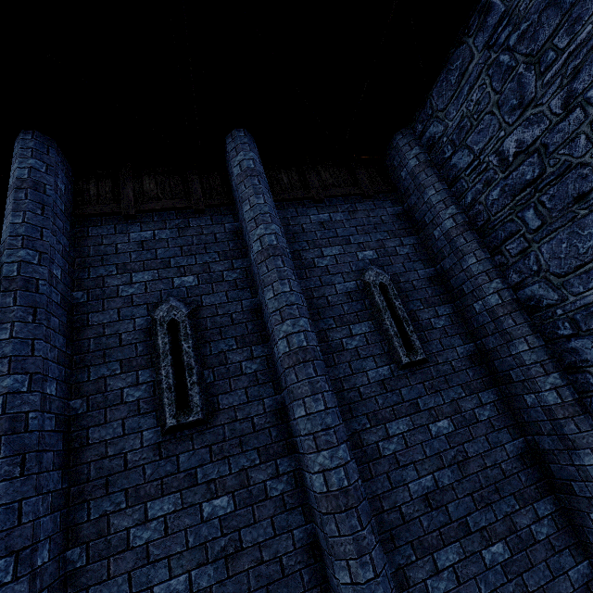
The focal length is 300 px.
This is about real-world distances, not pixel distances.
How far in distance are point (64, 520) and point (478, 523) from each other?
15.9ft

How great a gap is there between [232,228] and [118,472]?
3761 mm

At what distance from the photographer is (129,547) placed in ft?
10.3

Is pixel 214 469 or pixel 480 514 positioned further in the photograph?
pixel 480 514

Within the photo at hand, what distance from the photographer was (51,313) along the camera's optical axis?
3.51 m

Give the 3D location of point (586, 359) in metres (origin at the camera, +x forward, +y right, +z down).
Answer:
(3.84, 3.76, 0.81)

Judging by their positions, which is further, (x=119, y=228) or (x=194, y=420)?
(x=119, y=228)

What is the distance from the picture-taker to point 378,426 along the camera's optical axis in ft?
13.6

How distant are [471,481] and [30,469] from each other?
5091mm

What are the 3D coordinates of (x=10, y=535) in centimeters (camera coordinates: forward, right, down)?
(247, -238, 199)

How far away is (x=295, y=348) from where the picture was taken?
356 cm

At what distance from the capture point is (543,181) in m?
3.97

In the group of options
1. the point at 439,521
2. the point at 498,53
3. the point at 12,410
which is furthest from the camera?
the point at 498,53

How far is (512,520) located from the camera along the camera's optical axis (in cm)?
392

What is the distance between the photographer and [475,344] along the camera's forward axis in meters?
5.02

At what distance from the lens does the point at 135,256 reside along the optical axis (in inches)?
181

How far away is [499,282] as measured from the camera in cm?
462

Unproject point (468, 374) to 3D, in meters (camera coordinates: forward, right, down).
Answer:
(4.74, 2.75, 1.25)

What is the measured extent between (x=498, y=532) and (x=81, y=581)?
4841 millimetres

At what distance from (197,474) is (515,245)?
5.40 m

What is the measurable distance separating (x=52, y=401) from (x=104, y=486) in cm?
111

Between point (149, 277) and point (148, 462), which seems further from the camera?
point (149, 277)

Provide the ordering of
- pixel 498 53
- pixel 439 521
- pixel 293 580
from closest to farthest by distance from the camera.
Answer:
1. pixel 293 580
2. pixel 439 521
3. pixel 498 53
